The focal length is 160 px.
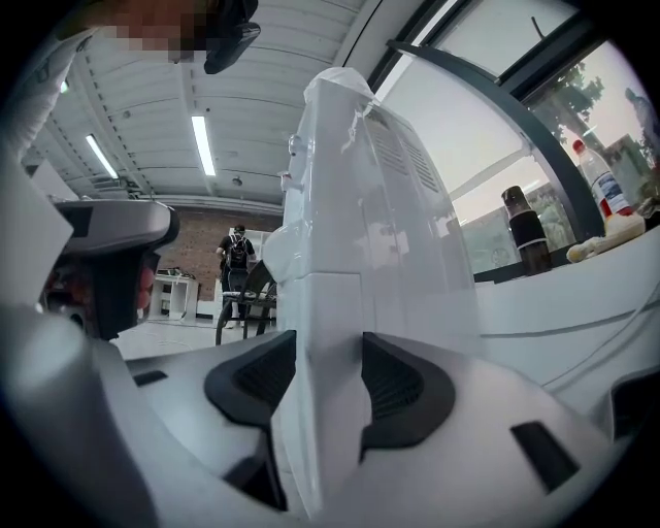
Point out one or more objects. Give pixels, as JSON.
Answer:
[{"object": "water dispenser", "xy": [382, 207]}]

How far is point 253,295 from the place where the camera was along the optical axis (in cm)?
56.1

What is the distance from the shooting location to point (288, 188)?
1.156 feet

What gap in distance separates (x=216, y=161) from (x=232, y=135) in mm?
703

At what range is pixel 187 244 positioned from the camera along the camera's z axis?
2.67 meters

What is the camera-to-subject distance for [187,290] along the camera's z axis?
7.027 ft

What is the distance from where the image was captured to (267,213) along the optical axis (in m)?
3.50

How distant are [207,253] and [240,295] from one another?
3202mm

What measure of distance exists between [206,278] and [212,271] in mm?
197

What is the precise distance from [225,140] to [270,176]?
3.627 ft

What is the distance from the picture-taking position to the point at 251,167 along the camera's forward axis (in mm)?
2538

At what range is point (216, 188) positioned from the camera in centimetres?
287.2

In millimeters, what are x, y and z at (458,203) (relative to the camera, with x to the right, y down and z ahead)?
(575, -250, 561)

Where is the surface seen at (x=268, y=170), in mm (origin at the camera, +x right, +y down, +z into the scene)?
(-1191, -1725, 2676)

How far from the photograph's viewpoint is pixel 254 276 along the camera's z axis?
1.801 feet
